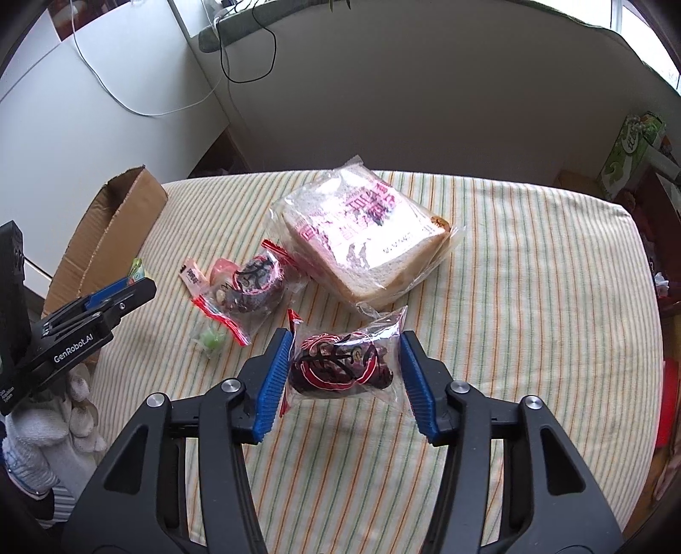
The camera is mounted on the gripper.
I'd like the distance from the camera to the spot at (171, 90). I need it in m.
The camera is separated from the spot at (171, 90) by 0.407 m.
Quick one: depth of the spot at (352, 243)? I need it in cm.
The spot at (352, 243) is at a depth of 15.1 cm.
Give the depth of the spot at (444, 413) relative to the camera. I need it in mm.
The camera sees the spot at (444, 413) at a depth of 65 mm.
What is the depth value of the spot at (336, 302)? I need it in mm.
The distance between the lens and the spot at (336, 302) is 180 mm.
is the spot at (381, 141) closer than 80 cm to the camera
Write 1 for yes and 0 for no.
1
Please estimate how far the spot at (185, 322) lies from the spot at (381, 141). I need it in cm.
A straight line from the spot at (185, 322) to the spot at (381, 141) would be 59.1 cm long.
